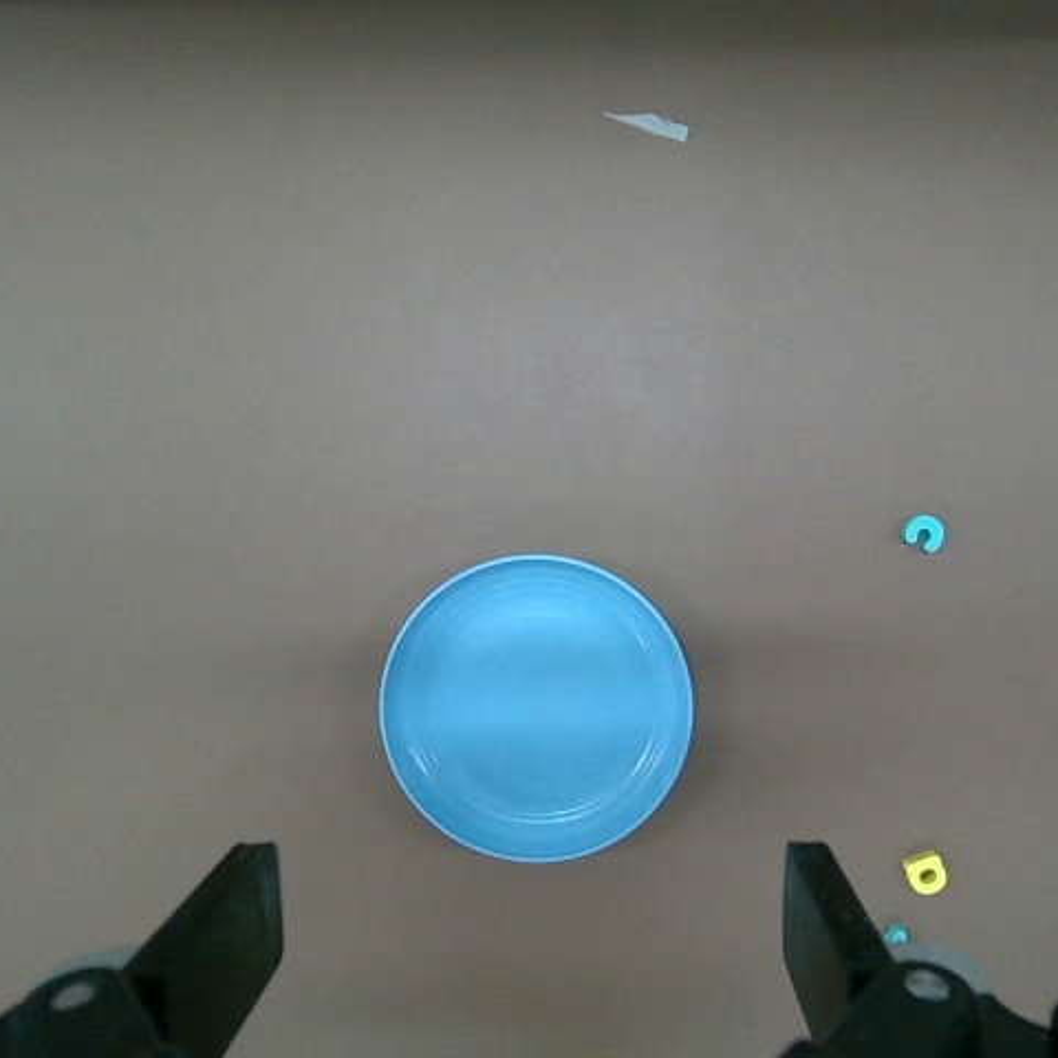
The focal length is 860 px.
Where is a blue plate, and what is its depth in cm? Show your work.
Pixel: (534, 684)
Edges: (382, 708), (691, 708)
Apparent size = 691 - 382 = 309 px
Physical size ≈ 19.6 cm
Depth = focal length × physical size / apparent size = 860 × 19.6 / 309 = 54.6 cm
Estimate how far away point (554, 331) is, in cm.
54.7
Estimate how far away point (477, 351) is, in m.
0.55
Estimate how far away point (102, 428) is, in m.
0.55
